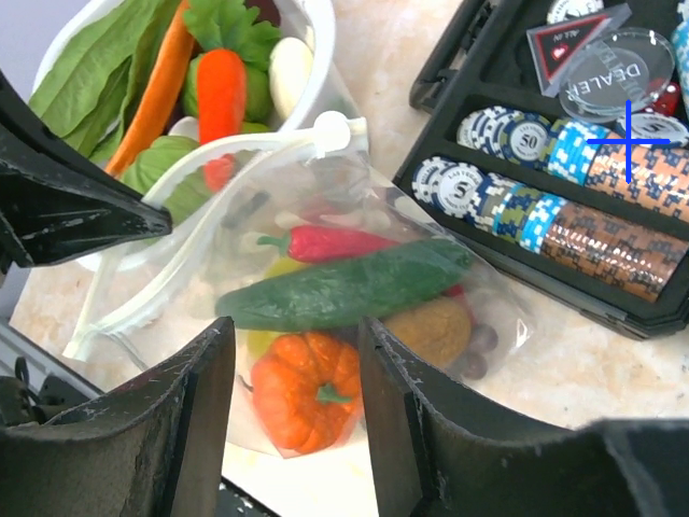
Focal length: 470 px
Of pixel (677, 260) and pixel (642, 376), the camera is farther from pixel (642, 376).
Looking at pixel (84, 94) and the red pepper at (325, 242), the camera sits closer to the red pepper at (325, 242).
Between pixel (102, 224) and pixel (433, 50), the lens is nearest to pixel (102, 224).
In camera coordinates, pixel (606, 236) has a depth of 28 centimetres.
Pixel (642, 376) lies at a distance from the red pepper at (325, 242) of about 22 centimetres.
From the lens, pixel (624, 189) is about 29 centimetres away.
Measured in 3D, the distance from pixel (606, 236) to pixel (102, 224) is 29 centimetres.
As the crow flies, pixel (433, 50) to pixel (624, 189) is 23 centimetres.
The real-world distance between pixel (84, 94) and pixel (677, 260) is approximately 49 centimetres.
